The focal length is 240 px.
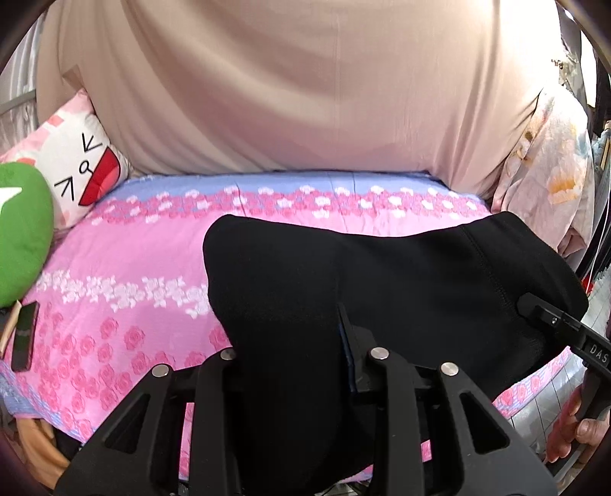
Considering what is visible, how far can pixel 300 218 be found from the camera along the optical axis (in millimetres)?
485

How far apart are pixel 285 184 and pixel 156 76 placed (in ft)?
1.473

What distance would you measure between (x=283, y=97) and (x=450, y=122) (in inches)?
17.67

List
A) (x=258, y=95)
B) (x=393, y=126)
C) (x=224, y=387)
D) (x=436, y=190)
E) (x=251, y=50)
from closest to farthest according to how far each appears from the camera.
1. (x=224, y=387)
2. (x=251, y=50)
3. (x=258, y=95)
4. (x=393, y=126)
5. (x=436, y=190)

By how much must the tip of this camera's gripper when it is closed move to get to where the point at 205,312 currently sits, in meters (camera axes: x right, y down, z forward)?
(-0.137, 0.055, 0.167)

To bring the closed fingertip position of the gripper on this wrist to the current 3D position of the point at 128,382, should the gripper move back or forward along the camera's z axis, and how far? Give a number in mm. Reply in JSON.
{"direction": "forward", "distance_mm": 65}

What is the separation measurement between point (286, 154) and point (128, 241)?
1.387 feet

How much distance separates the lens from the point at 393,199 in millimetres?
573

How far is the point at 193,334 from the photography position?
0.883 ft

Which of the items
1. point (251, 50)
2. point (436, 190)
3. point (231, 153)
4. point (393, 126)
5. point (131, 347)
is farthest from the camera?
point (436, 190)

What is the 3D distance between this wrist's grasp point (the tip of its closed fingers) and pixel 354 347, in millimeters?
46

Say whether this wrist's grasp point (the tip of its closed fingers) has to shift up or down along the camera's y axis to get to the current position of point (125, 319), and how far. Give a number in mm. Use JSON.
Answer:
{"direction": "down", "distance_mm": 72}

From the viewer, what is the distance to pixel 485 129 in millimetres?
466

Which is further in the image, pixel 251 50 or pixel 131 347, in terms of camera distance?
pixel 251 50

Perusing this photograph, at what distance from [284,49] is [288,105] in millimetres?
128

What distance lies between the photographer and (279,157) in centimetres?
56.6

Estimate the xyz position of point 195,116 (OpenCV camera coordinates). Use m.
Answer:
(-0.259, -0.313, 0.453)

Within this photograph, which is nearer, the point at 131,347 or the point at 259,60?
the point at 131,347

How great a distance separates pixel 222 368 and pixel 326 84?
0.508 meters

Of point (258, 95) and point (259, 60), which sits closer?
point (259, 60)

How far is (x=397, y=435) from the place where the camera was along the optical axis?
0.043m

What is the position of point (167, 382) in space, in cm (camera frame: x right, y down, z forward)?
(-4.8, 4.7, 6.2)

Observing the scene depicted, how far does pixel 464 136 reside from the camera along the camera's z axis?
0.506m

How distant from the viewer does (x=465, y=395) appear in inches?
2.11

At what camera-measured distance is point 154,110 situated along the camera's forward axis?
0.420 meters

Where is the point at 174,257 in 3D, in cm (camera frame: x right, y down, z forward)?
(-23.0, 1.7, 37.1)

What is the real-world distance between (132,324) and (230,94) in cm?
46.5
